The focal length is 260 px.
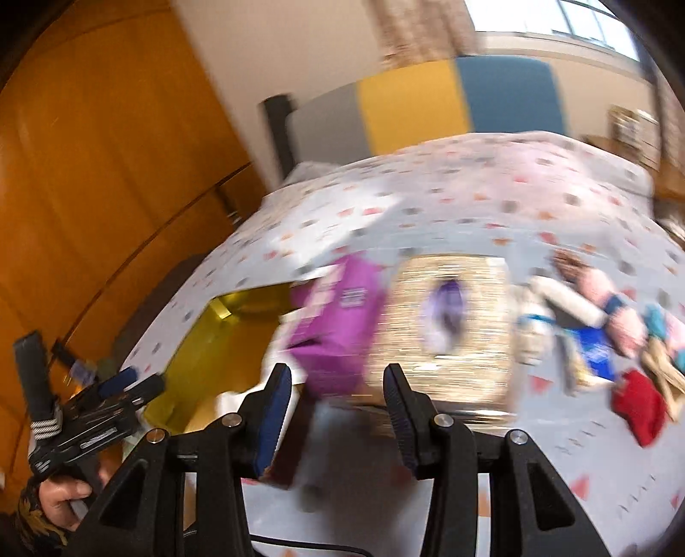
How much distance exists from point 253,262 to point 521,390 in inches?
23.93

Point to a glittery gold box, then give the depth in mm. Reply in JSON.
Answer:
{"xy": [450, 326], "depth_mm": 193}

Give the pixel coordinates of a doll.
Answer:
(587, 296)

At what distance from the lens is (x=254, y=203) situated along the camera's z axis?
59.10 inches

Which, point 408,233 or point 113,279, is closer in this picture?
point 408,233

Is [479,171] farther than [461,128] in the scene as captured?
No

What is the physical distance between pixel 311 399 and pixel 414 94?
98.4 centimetres

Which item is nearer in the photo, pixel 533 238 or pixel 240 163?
pixel 533 238

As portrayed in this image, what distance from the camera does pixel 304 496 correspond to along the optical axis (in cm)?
21.5

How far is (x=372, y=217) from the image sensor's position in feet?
1.872

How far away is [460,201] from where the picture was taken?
515 mm

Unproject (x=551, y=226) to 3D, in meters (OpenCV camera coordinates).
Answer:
(0.384, -0.131, 0.340)

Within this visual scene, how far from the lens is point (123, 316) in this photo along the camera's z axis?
868 millimetres

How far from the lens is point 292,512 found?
0.203 meters

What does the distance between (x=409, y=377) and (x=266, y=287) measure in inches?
12.44

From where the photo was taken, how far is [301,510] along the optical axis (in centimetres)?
20.2

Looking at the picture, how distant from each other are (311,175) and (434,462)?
1.157 metres

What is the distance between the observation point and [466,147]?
64.3 centimetres

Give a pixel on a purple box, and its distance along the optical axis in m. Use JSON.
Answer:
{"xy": [338, 326], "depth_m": 0.192}

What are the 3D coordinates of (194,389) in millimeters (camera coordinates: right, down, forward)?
(-246, 156, 389)
